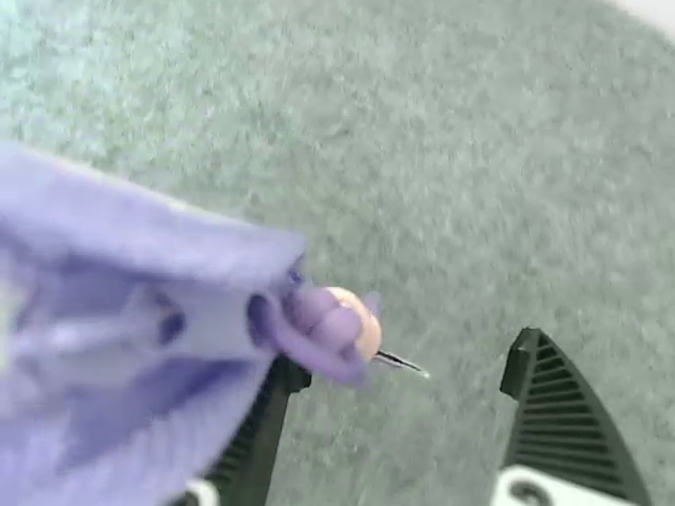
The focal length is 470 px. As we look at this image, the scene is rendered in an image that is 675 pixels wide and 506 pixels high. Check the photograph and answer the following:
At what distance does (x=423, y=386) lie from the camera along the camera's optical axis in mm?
234

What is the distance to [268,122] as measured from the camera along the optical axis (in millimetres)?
262

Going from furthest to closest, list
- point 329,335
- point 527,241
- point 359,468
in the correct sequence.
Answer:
point 527,241 → point 359,468 → point 329,335

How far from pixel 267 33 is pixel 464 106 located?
0.124 metres

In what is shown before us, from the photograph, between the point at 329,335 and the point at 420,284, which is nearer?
the point at 329,335

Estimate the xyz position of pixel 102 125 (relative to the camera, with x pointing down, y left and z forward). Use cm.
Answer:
(-6.6, 12.6, 24.6)

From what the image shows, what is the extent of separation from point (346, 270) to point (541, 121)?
15.5cm

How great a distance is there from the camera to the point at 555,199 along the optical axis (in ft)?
0.908

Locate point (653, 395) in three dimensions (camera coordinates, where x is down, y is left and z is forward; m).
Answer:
(0.075, -0.161, 0.251)

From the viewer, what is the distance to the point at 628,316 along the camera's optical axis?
26.2 centimetres

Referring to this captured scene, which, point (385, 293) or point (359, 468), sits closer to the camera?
point (359, 468)

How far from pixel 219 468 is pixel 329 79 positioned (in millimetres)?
238

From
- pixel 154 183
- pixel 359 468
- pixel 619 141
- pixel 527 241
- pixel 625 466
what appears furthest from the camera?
pixel 619 141

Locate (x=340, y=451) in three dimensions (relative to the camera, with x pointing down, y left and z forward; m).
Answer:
(0.091, 0.003, 0.219)

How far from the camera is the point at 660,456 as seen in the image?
9.54 inches

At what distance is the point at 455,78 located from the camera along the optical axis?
0.290m

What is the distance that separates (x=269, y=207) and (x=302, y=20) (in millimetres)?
121

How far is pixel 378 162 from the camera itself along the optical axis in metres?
0.265

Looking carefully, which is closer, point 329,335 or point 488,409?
point 329,335

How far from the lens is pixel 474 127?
0.282m

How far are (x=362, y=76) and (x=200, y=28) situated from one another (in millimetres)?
95

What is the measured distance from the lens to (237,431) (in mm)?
92
